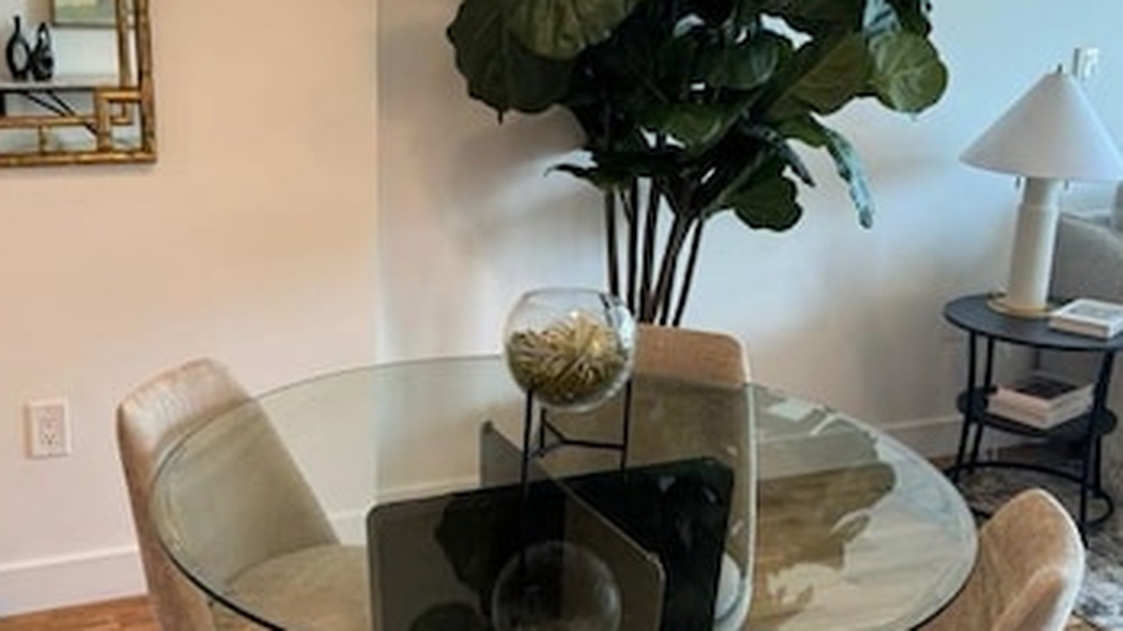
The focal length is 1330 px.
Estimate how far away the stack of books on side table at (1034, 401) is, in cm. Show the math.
Edge pixels: (993, 390), (1086, 414)
True size ≈ 26.8 cm
Size in pixels = √((1086 − 993)² + (414 − 390)²) = 96 px
Depth = focal length × true size ÷ size in pixels = 1330 × 26.8 ÷ 96 = 371.3 cm
